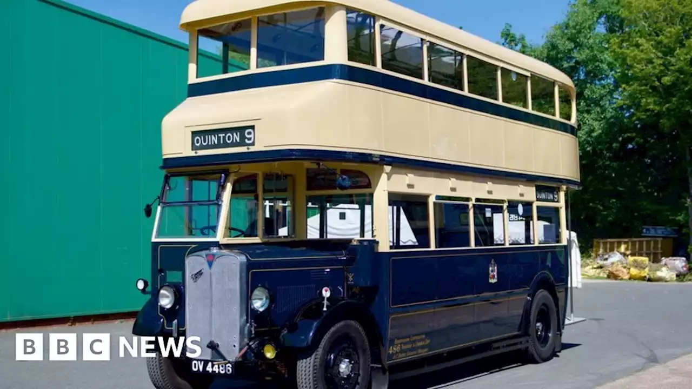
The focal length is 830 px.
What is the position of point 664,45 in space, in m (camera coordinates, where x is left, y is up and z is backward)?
(-13.07, 6.11, -34.00)

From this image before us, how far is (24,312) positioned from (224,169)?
23.7 feet

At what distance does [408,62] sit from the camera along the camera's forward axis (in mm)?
9680

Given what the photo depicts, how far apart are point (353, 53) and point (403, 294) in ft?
8.89

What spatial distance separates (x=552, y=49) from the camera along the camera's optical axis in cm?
4097

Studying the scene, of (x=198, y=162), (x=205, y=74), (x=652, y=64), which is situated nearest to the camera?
(x=198, y=162)

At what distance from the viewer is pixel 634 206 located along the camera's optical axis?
3881 cm

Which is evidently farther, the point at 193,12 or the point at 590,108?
the point at 590,108

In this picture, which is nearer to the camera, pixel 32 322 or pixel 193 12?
pixel 193 12

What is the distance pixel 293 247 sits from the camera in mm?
8820

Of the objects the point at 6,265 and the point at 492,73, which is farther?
the point at 6,265

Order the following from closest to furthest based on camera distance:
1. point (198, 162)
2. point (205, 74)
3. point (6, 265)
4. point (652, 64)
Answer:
point (198, 162)
point (205, 74)
point (6, 265)
point (652, 64)

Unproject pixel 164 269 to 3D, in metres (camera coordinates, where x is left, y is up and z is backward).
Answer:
(1.87, -0.77, -8.53)

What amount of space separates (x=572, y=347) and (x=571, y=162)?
10.0ft

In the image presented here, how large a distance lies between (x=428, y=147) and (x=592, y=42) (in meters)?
32.9

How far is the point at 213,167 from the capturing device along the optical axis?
8773 millimetres

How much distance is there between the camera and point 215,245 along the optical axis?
27.0 feet

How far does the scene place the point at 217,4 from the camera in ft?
30.8

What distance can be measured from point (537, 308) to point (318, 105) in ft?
18.2

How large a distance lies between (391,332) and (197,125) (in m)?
3.07

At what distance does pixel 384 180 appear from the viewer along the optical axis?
9.05 meters

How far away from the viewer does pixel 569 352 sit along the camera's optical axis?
43.2 feet

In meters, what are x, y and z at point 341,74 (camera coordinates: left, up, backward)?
(0.04, 1.25, -8.62)
